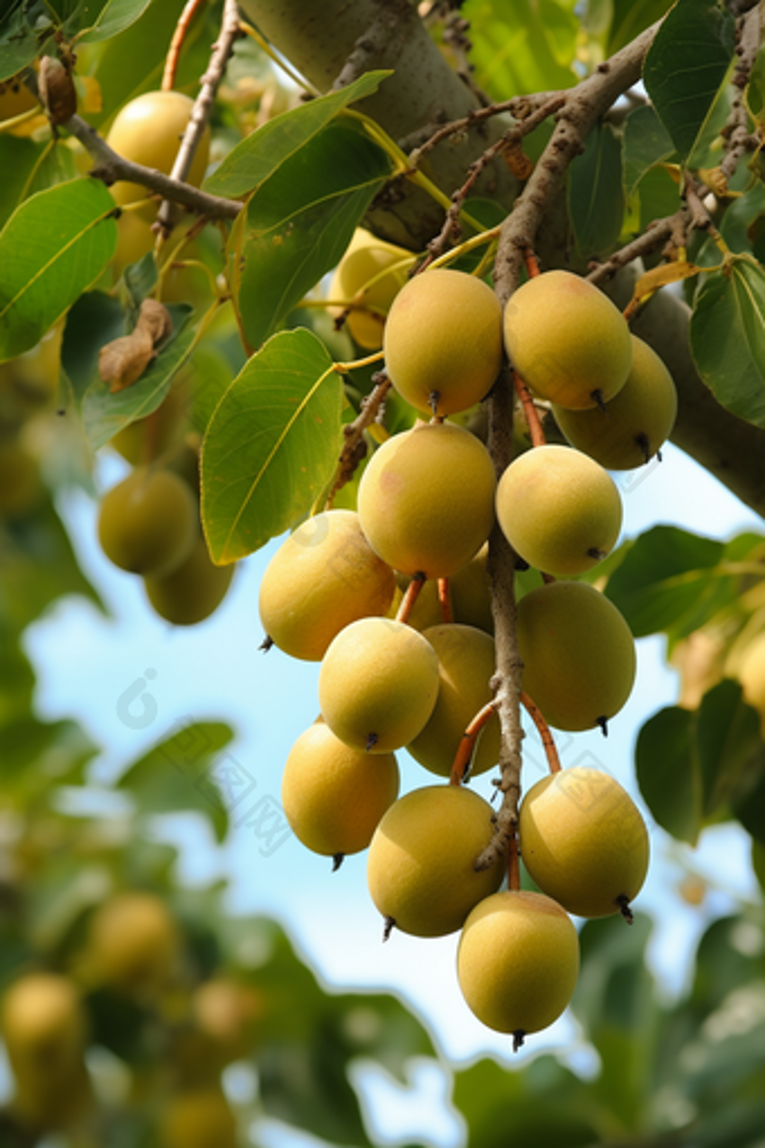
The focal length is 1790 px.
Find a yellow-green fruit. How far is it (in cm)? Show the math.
Location: (428, 500)
Opposite edges: (410, 575), (446, 424)
Size in pixels = sqrt((446 - 410)**2 + (575 - 424)**2) = 155 px
True size ~ 3.9 cm
Distance = focal length * true size / size in pixels = 1790 * 3.9 / 155 = 45.0 cm
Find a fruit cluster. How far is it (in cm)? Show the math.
Location: (455, 656)
Opposite edges: (475, 1014), (496, 298)
Size in pixels = sqrt((496 - 475)**2 + (1014 - 298)**2) = 716 px
True size ~ 18.2 cm
Distance = focal length * true size / size in pixels = 1790 * 18.2 / 716 = 45.5 cm
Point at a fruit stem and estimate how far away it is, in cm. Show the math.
Location: (543, 732)
Opposite edges: (525, 692), (559, 770)
Size in pixels = sqrt((559 - 525)**2 + (770 - 692)**2) = 85 px
True size ~ 2.2 cm
Distance = focal length * true size / size in pixels = 1790 * 2.2 / 85 = 46.3 cm
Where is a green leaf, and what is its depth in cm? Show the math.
Location: (271, 444)
Opposite edges: (223, 563), (311, 334)
Size in pixels = sqrt((311 - 223)**2 + (563 - 334)**2) = 245 px
True size ~ 7.0 cm
Distance = focal length * true size / size in pixels = 1790 * 7.0 / 245 = 51.1 cm
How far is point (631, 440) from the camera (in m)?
0.488
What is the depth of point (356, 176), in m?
0.580
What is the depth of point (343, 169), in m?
0.575
